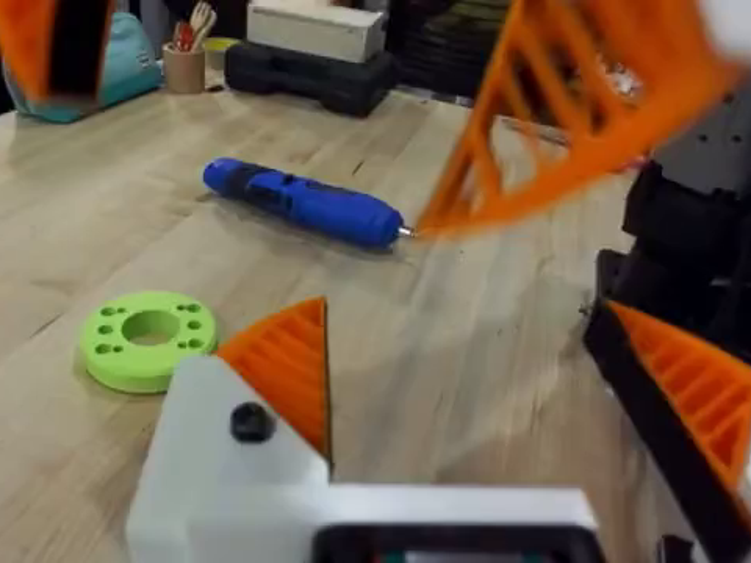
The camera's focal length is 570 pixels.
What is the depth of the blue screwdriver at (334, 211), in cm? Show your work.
Real size ≈ 21.6 cm
Edge pixels: (203, 170), (409, 235)
Size in the image = √((409 - 203)² + (235 - 170)²) = 216 px
Distance = focal length × real size / size in the image = 570 × 21.6 / 216 = 57.0 cm
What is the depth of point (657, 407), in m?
0.168
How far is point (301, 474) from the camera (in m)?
0.123
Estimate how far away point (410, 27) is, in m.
1.751
